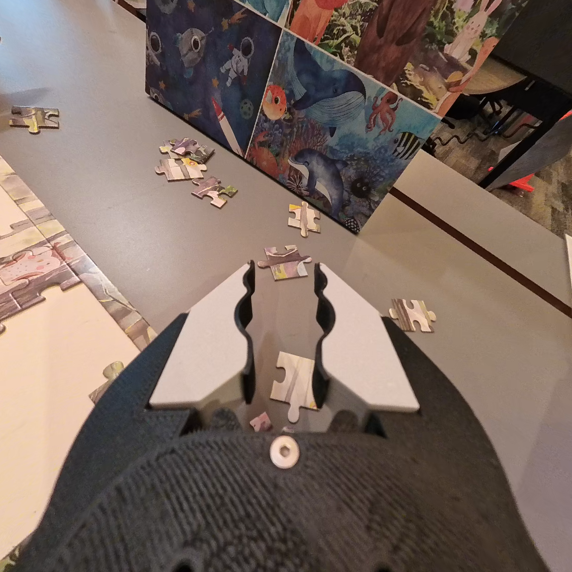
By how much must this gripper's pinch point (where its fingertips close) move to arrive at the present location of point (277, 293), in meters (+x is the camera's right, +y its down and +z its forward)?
(-0.007, 0.020, 0.043)

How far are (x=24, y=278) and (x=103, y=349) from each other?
72 millimetres

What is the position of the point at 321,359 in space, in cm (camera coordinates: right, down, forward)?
(1.1, 2.3, 7.5)

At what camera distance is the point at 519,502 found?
159 millimetres

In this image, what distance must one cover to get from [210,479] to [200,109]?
1.080ft

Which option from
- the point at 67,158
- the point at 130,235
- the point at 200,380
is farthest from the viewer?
the point at 67,158

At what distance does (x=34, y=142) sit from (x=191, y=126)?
143mm

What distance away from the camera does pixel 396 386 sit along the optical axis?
67mm

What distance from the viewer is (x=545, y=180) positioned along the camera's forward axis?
2.516m

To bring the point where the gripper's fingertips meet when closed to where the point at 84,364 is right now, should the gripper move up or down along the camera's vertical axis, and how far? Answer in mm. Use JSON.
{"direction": "down", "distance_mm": 59}

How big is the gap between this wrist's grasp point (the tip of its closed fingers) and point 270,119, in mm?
175

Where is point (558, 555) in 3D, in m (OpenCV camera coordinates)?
(0.169, 0.167, 0.149)

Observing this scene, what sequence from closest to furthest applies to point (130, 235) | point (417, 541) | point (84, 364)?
point (417, 541)
point (84, 364)
point (130, 235)

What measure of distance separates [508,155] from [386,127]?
5.818 feet

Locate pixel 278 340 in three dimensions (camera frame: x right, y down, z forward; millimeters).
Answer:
(-6, 40, 175)

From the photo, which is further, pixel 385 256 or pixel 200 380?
pixel 385 256

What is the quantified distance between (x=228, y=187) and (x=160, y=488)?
0.243m

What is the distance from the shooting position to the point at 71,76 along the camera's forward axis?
271 mm

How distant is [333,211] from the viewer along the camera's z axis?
0.830 ft

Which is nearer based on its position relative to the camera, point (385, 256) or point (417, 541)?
point (417, 541)

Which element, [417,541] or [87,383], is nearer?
[417,541]

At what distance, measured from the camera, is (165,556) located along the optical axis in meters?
0.038

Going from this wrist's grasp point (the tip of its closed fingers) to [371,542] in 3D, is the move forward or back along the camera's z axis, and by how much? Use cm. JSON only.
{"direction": "back", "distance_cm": 11.4}

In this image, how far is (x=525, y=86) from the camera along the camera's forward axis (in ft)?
3.561

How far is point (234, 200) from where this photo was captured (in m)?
0.238

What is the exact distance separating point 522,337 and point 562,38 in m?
0.237

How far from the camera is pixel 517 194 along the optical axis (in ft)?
7.063
